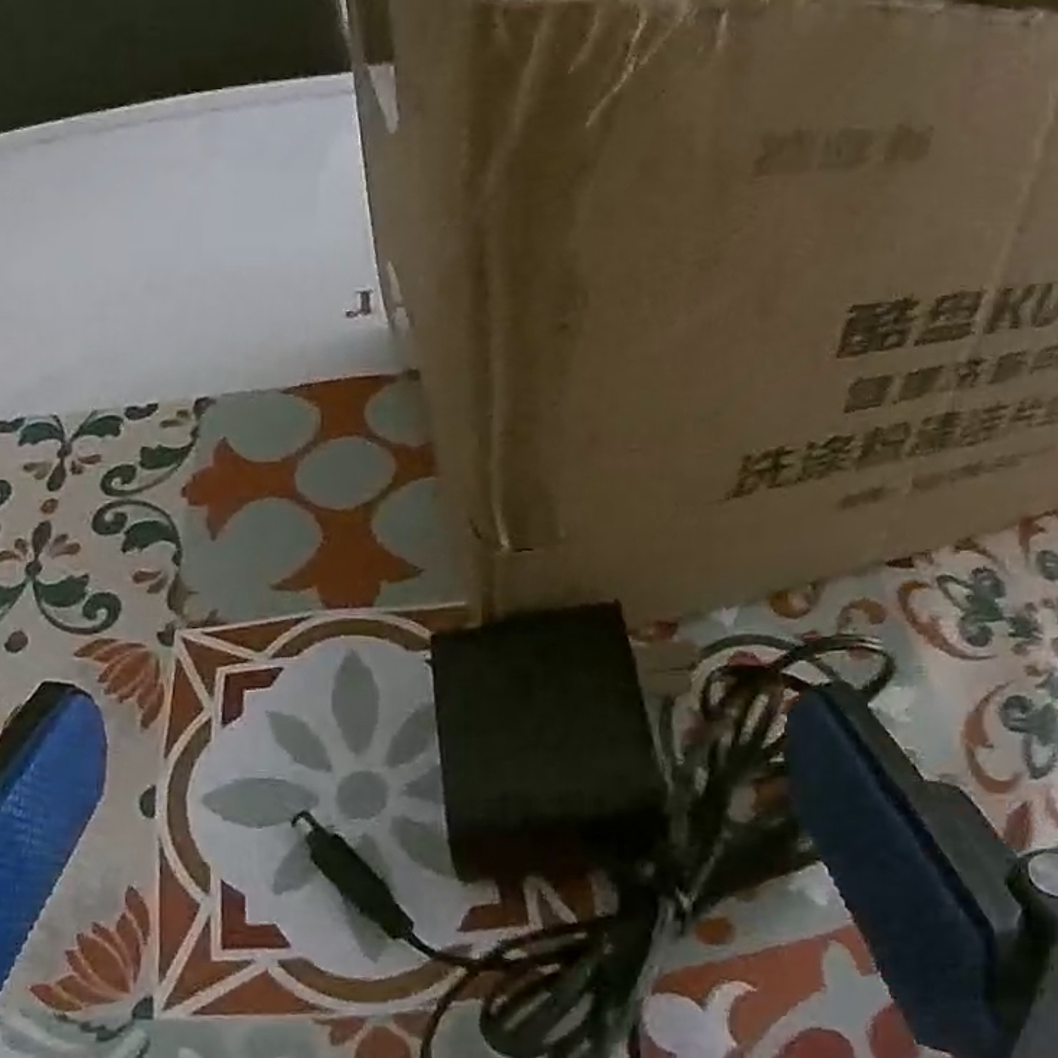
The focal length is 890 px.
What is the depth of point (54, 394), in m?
0.293
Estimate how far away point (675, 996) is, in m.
0.145
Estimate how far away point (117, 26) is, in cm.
51.1
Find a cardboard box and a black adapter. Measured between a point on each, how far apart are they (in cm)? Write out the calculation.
Cardboard box: pixel (809, 224), depth ≈ 12.8 cm
Black adapter: pixel (544, 731), depth ≈ 16.3 cm
Gap across the image ≈ 9.7 cm
Depth gap = 16.3 - 12.8 = 3.5 cm
Total distance = √(gap across the image² + depth gap²) = √(9.7² + 3.5²) = 10.3 cm
